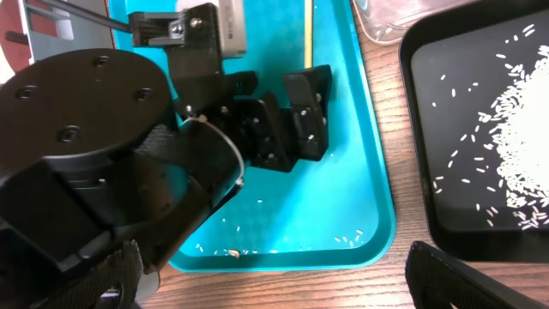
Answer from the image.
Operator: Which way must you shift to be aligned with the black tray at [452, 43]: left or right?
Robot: Right
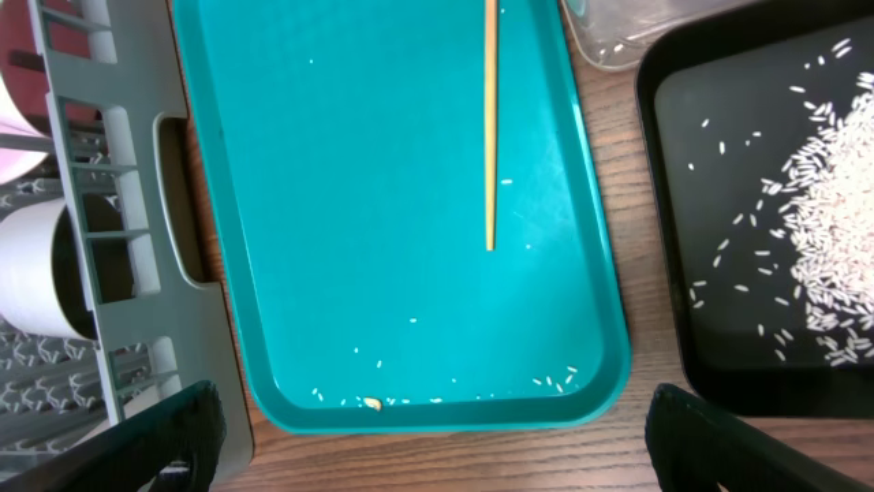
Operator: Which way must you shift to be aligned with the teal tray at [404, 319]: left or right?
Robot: Left
